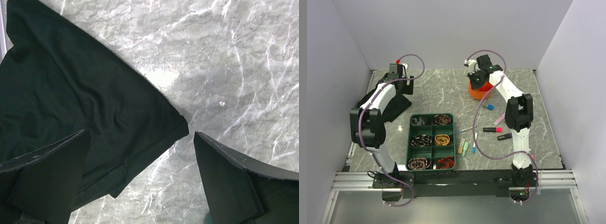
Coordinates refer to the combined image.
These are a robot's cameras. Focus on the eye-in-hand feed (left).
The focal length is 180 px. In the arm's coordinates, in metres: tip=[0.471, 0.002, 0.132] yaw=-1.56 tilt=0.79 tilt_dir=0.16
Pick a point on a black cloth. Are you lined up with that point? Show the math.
Black cloth: at (70, 93)
Going straight down, the gripper lands at: (155, 119)
Error right in the image ≈ -0.121 m
Error up in the image ≈ 0.032 m
Image right, in the arm's axes = (cos(yaw), sin(yaw)) = (cos(-1.56), sin(-1.56)) = (0.011, -1.000)
Image up, in the arm's axes = (-sin(yaw), cos(yaw)) = (1.000, 0.011)
Move = error right × image right + error up × image up = -0.121 × (0.011, -1.000) + 0.032 × (1.000, 0.011) = (0.031, 0.121) m
New position = tip + move = (0.471, 0.002) + (0.031, 0.121) = (0.502, 0.123) m
Distance to move = √(0.031² + 0.121²) = 0.125 m
Lined up (within 0.02 m)? 0.125 ≥ 0.02, so no
